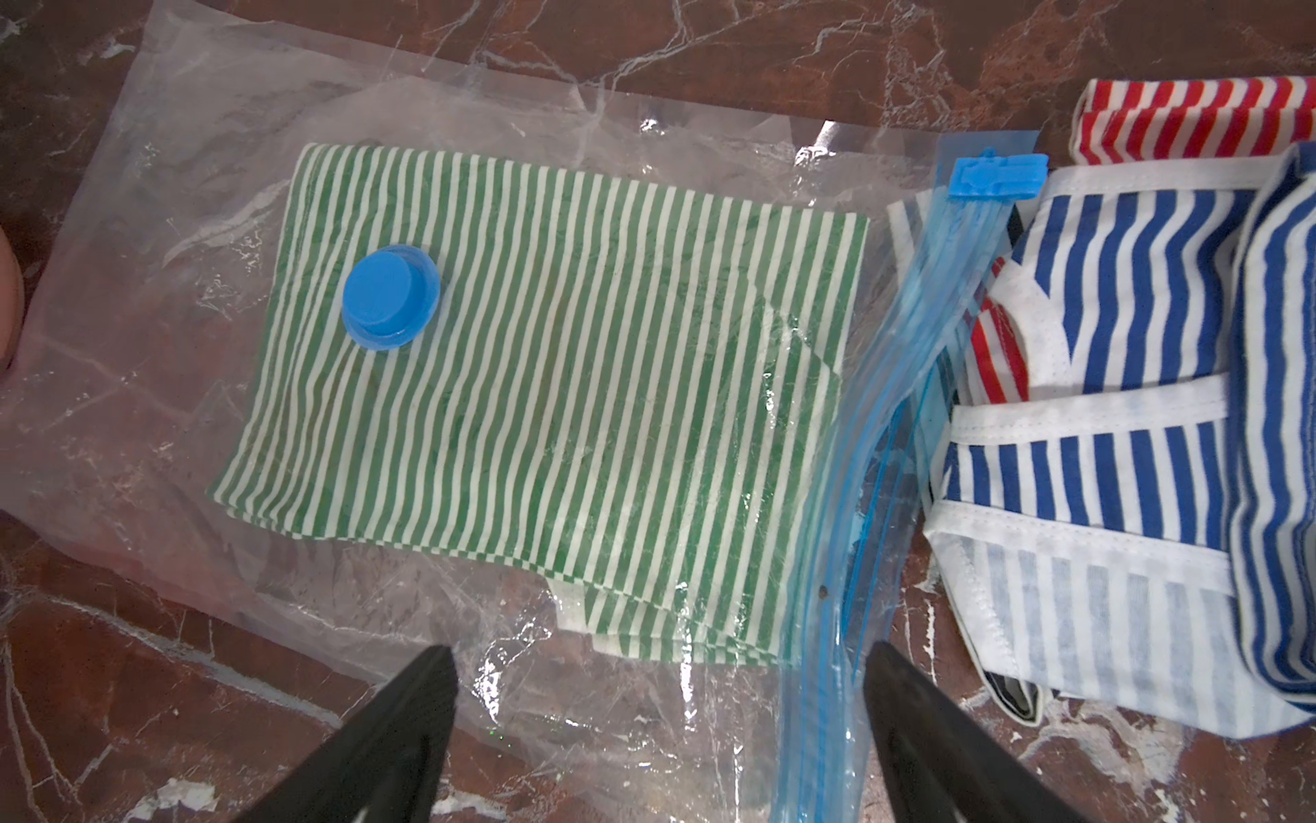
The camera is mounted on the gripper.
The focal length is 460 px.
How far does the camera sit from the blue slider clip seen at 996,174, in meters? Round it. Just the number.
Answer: 0.18
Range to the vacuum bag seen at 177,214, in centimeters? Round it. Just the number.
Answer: 27
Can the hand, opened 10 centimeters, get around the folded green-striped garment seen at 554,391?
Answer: no
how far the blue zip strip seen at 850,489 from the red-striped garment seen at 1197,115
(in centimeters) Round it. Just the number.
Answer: 19
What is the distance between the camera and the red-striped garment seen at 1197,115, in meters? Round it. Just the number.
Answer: 0.18
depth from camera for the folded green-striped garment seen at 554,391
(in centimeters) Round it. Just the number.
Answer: 23
